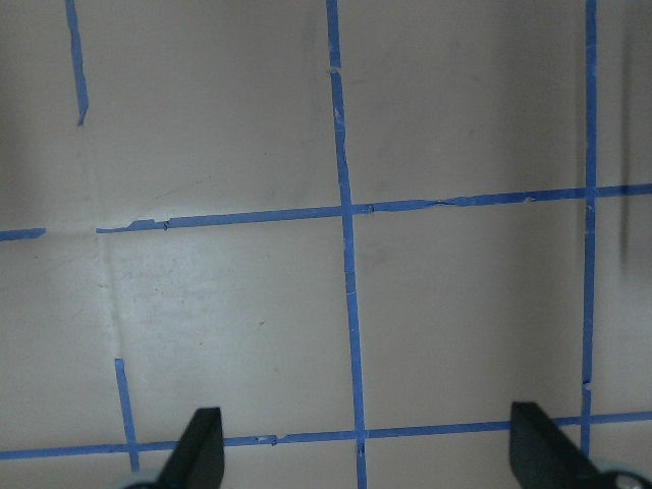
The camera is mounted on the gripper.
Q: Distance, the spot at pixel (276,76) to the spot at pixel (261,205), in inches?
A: 4.8 inches.
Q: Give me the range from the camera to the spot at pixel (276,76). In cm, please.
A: 44.9 centimeters.
